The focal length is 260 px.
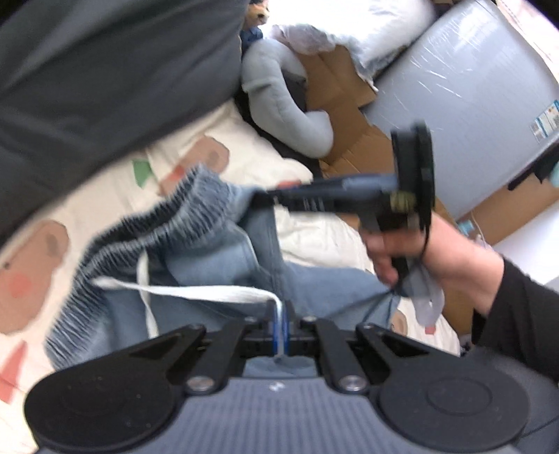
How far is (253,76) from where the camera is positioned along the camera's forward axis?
0.395 meters

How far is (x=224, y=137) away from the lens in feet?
1.415

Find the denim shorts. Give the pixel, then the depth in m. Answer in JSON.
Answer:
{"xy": [210, 251], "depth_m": 0.247}

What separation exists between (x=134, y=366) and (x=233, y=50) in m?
0.486

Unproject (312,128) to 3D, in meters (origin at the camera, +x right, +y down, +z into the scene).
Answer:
(0.076, -0.246, 0.496)

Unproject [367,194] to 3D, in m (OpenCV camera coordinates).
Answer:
(0.072, -0.041, 0.193)

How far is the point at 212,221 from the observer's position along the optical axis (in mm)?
236

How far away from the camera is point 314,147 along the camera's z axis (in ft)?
1.741

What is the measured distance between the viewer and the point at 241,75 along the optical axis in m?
0.407

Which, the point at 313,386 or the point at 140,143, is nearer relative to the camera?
the point at 313,386

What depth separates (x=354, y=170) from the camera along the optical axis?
66.9 centimetres

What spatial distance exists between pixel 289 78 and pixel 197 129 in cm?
26.9

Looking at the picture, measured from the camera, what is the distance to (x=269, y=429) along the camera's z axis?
1.73 inches

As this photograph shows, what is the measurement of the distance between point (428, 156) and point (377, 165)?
0.514 meters

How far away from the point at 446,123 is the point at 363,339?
0.663 metres

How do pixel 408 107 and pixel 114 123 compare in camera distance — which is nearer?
pixel 114 123

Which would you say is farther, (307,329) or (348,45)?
(348,45)

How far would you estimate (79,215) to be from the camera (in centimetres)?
27.4
